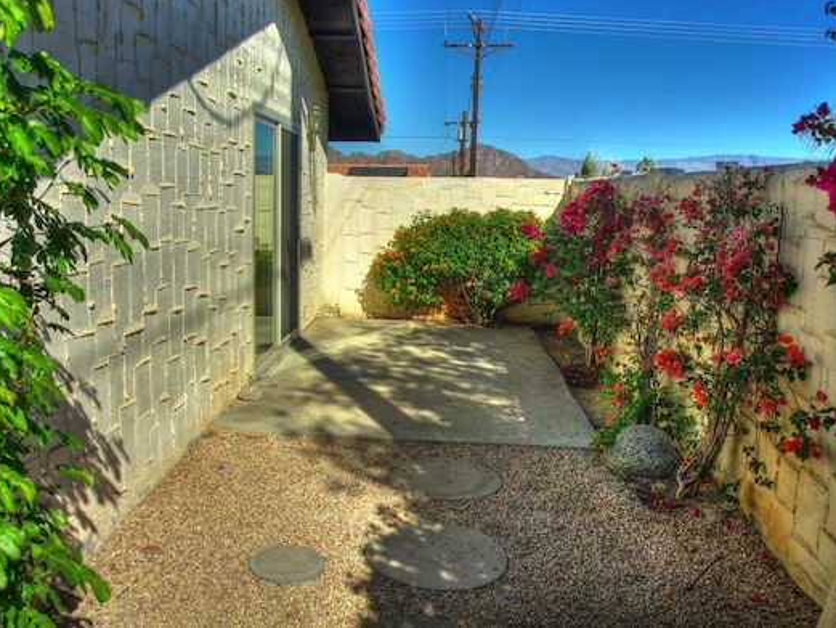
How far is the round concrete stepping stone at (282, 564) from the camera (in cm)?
315.2
